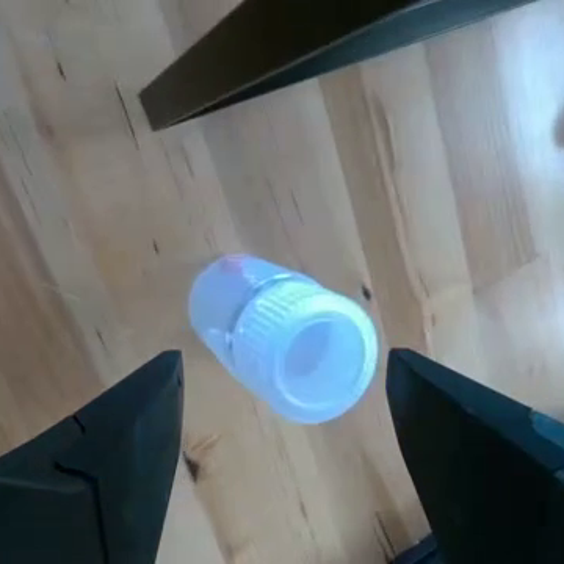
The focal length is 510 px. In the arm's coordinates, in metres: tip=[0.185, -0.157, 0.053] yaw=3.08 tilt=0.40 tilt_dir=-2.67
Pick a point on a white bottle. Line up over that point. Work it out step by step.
White bottle: at (289, 334)
Spot straight below the gripper: (285, 362)
Gap right in the picture ≈ 0.001 m
Gap up in the picture ≈ 0.007 m
Picture right, in the arm's axes = (cos(yaw), sin(yaw)) = (cos(3.08), sin(3.08)) = (-0.998, 0.062)
Picture up, in the arm's axes = (-sin(yaw), cos(yaw)) = (-0.062, -0.998)
Move = gap right × picture right + gap up × picture up = 0.001 × (-0.998, 0.062) + 0.007 × (-0.062, -0.998) = (-0.001, -0.007) m
Target = tip + move = (0.185, -0.157) + (-0.001, -0.007) = (0.184, -0.164) m
Distance to move = √((-0.001)² + (-0.007)²) = 0.007 m
Lined up before the move (within 0.02 m)? 0.007 < 0.02, so yes
